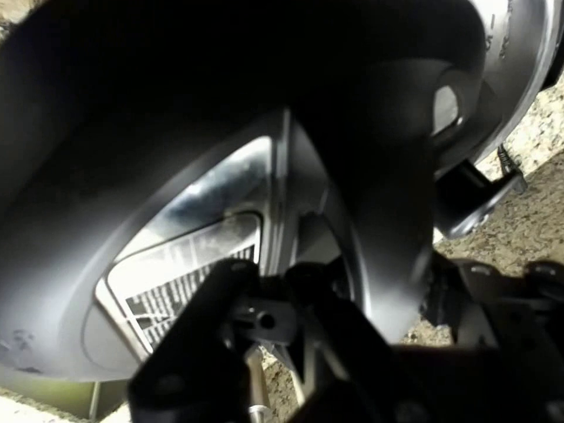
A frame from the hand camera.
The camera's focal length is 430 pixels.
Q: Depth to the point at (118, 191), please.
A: 11.3 cm
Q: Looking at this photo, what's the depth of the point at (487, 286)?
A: 11.7 cm
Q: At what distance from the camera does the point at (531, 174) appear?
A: 60.0 cm
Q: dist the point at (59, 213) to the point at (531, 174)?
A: 64.2 cm
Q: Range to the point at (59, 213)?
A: 11.5 cm
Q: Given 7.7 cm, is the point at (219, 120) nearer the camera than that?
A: Nope
